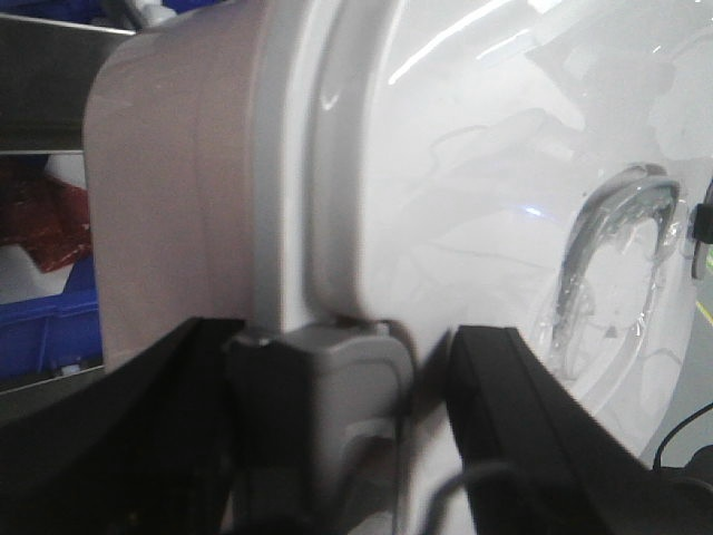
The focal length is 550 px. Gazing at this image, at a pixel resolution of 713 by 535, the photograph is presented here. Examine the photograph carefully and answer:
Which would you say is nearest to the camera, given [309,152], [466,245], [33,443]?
[33,443]

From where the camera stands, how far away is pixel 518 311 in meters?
0.137

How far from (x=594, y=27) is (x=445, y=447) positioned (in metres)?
0.097

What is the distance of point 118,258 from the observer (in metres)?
0.124

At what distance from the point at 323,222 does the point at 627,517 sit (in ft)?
0.184

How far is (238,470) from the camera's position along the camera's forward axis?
92 mm

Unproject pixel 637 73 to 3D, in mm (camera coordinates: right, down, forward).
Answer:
(75, -43, 143)

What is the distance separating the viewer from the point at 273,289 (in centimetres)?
9.1

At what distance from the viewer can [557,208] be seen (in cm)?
13.9

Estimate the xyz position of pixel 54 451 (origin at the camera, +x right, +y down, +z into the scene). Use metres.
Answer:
(-0.033, 0.024, 0.063)

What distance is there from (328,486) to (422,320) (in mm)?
34

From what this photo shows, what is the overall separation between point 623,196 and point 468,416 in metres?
0.099

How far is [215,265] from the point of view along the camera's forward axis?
10.0 cm

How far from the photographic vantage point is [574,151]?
0.453 feet

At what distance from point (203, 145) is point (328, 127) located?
0.077 ft

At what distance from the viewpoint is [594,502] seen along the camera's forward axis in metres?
0.060

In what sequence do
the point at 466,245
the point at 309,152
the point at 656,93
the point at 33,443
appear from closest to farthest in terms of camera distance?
the point at 33,443
the point at 309,152
the point at 466,245
the point at 656,93

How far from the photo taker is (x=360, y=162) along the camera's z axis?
0.086 metres

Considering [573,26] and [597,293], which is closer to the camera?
[573,26]

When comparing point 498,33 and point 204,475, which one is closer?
point 204,475

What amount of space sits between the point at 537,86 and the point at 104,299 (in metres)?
0.110

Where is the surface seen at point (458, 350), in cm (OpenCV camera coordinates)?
(2.1, 2.0, 10.1)
